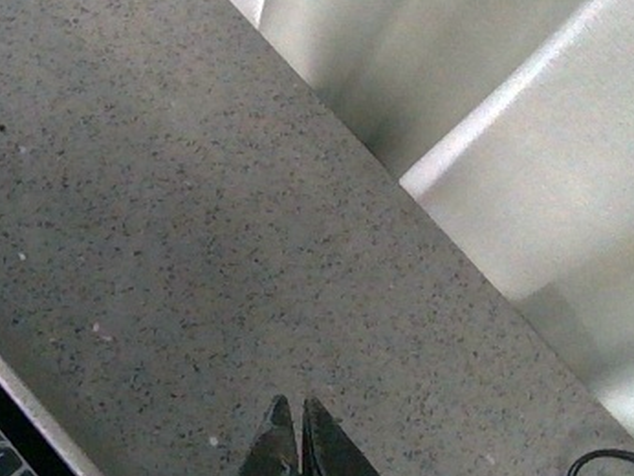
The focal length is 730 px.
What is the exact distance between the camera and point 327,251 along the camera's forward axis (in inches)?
14.99

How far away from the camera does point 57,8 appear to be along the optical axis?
385mm

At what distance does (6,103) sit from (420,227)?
22.7 cm

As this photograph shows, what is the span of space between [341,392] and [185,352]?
0.077 metres

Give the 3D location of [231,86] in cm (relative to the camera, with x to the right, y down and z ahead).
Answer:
(-4.8, -8.4, 40.3)

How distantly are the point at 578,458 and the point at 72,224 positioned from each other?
0.907 ft

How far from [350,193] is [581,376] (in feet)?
0.521

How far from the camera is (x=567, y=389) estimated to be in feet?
1.305

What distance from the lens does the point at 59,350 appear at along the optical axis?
31.0 centimetres

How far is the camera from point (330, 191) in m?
0.397

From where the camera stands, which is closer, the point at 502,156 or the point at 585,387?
the point at 502,156

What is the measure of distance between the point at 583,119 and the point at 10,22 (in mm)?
283

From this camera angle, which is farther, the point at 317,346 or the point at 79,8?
the point at 79,8

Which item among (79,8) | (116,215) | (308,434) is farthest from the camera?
(79,8)

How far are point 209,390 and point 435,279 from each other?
5.47 inches

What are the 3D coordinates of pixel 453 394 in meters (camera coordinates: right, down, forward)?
(0.066, 0.078, 0.372)

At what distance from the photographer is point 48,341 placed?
30.9 cm

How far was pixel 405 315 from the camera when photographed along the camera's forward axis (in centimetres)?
38.2

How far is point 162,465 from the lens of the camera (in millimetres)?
305

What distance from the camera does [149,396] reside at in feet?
1.037

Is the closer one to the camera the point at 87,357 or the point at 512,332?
the point at 87,357

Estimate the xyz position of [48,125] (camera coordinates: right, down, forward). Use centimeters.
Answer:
(-13.5, -5.7, 35.4)

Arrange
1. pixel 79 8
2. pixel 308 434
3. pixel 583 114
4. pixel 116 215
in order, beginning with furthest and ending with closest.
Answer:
pixel 79 8 → pixel 116 215 → pixel 583 114 → pixel 308 434
